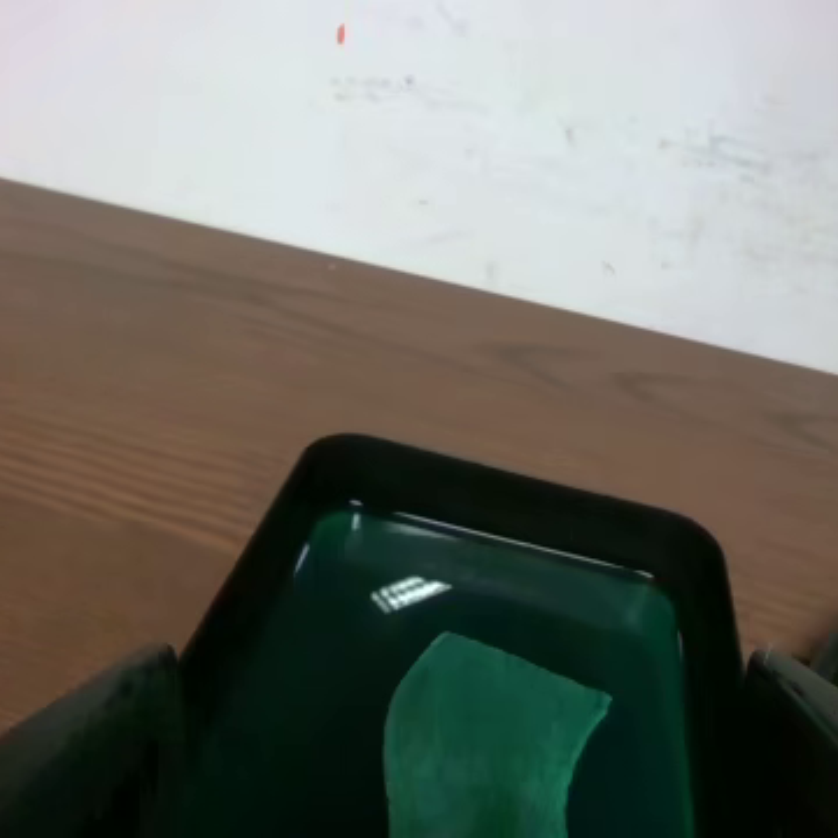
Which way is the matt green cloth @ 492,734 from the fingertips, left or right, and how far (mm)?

10 right

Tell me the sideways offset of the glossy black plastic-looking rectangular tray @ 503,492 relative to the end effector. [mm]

19 right

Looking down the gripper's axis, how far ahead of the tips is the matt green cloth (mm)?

105

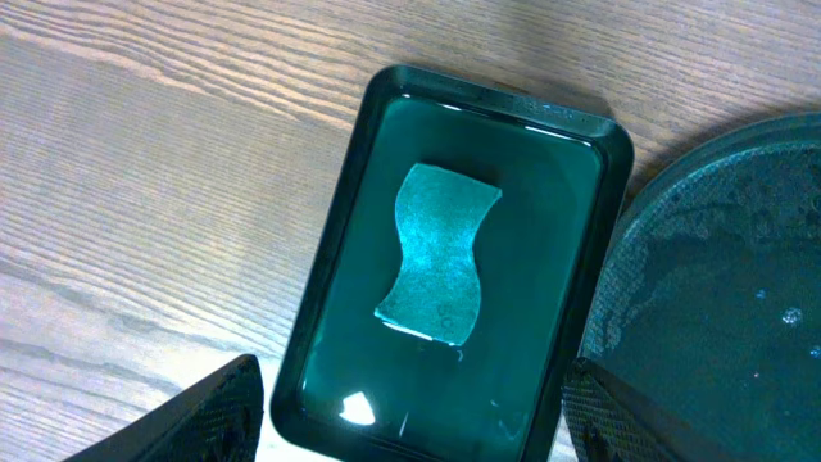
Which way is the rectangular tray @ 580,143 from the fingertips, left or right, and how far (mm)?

125 right

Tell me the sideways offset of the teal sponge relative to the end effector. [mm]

18 right

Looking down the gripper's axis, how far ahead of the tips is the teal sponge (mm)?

183

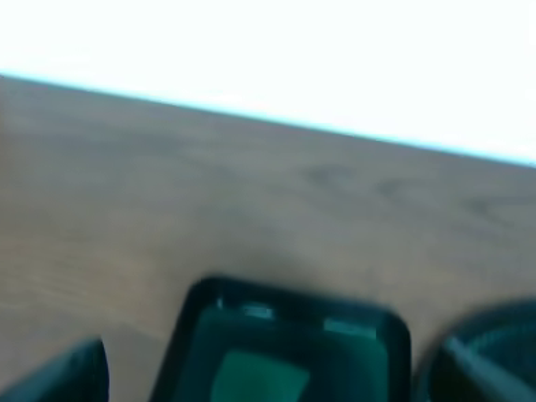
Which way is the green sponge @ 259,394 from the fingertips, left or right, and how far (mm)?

8 left

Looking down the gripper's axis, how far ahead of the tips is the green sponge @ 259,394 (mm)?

167

